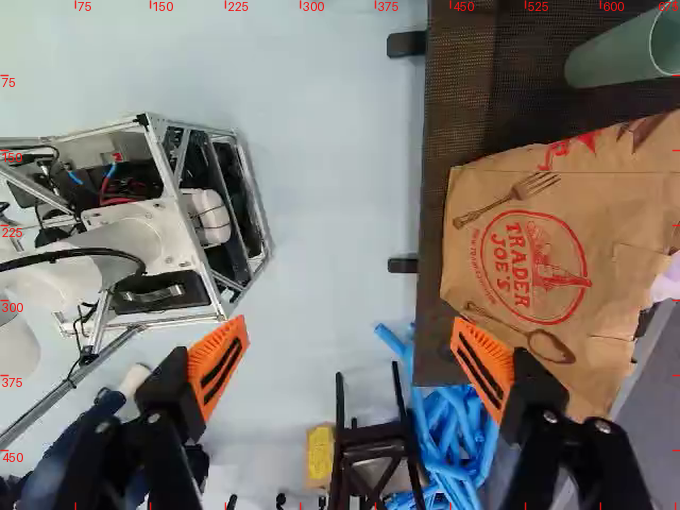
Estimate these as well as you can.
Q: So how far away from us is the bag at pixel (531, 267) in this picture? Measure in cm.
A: 38.8 centimeters.
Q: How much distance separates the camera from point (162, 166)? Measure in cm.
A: 57.0 centimeters.
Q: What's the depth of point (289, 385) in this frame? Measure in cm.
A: 162.4 centimeters.
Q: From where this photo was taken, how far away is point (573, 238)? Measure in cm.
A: 31.4 centimeters.
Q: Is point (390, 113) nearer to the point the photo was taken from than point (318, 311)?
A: Yes.
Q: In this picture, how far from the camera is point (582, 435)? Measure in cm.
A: 9.9 centimeters.
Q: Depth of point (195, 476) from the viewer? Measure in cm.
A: 173.4 centimeters.
